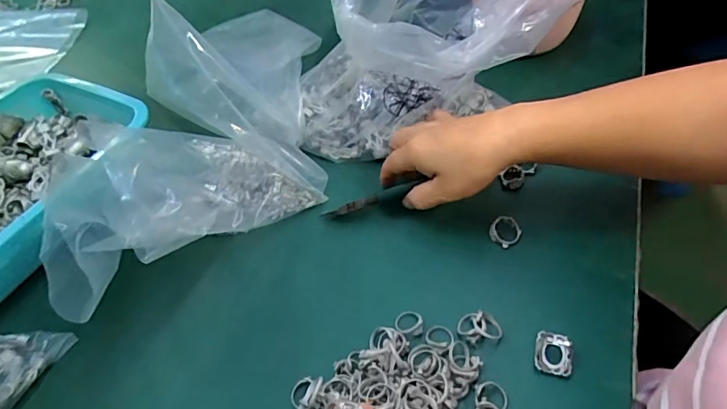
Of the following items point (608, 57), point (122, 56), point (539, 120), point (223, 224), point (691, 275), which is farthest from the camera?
point (691, 275)

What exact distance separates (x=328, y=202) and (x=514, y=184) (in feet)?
0.59

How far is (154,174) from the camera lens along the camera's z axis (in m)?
0.39

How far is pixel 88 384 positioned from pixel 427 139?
336 mm

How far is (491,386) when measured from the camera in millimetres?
334

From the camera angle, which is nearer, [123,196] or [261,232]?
[123,196]

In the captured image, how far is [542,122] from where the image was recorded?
0.35m

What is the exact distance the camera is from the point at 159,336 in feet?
1.25

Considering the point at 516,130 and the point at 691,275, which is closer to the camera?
the point at 516,130

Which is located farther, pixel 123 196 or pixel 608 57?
pixel 608 57

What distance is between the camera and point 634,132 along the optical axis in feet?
1.09

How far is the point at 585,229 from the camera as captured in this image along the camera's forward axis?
0.41 metres

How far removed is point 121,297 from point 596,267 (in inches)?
15.91

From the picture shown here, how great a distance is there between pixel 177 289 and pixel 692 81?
1.378 feet

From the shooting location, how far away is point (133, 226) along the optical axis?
14.32 inches

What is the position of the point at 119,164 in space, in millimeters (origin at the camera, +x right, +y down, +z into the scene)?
(-190, -31, 366)

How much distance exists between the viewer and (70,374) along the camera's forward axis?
1.243 feet

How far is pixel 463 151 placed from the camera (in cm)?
37.0

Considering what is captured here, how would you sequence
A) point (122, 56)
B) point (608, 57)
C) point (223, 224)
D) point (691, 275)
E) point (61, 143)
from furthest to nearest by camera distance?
point (691, 275)
point (122, 56)
point (608, 57)
point (61, 143)
point (223, 224)

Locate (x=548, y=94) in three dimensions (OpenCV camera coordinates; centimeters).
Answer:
(21.8, -13.0, 55.4)

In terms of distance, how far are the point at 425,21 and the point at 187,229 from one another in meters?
0.33

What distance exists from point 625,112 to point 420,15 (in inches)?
9.96

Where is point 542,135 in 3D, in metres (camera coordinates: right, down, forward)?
(0.133, -0.051, 0.349)
